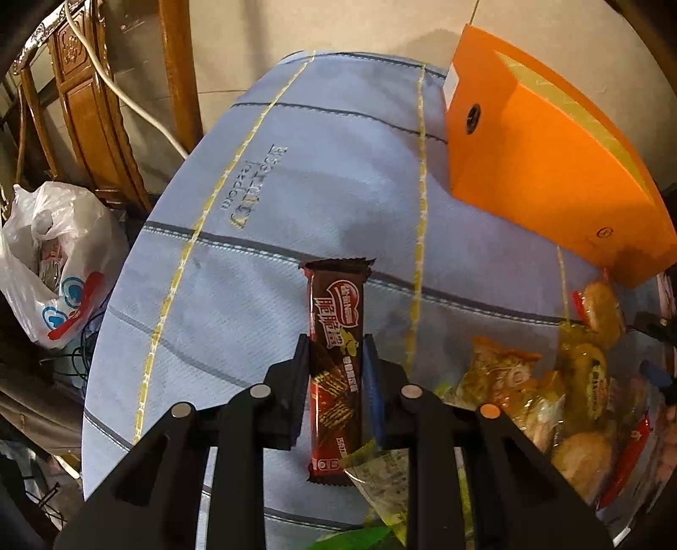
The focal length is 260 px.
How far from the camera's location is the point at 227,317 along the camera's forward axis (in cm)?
15.0

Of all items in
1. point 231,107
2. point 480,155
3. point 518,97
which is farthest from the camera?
point 231,107

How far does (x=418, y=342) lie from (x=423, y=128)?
21.6 cm

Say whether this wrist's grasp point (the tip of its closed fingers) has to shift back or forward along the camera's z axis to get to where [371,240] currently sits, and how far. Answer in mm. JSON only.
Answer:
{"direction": "forward", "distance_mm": 46}

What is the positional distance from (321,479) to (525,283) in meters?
0.202

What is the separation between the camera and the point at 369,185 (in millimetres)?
194

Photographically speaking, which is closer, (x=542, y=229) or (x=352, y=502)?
(x=352, y=502)

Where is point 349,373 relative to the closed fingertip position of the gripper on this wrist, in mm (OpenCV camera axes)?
(7, 8, -17)

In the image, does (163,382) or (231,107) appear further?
(231,107)

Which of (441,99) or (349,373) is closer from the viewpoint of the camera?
(349,373)

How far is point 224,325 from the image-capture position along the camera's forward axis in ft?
0.486

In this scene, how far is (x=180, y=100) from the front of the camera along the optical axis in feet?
0.685

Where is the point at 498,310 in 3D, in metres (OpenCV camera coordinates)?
(0.120, 0.023, 0.164)

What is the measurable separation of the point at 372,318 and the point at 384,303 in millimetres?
13

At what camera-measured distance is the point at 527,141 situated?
0.120m

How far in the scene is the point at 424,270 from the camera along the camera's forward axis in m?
0.171

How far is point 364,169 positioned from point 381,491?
0.215 metres

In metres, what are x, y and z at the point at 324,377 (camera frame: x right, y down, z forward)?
(-0.005, 0.044, 0.112)

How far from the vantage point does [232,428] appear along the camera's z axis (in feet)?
0.193

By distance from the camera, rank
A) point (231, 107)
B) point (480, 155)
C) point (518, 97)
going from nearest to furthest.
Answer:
1. point (518, 97)
2. point (480, 155)
3. point (231, 107)

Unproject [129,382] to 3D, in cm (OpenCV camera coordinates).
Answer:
(-13.9, 7.0, 12.6)

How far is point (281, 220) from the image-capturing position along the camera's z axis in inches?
6.97

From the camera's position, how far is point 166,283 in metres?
0.155

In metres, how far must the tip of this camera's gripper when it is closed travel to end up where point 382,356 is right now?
0.035

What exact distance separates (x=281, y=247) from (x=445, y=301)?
11.5cm

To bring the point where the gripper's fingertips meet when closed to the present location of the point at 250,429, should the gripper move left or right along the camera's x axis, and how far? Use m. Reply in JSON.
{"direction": "left", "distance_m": 0.023}

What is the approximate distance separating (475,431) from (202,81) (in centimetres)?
58.0
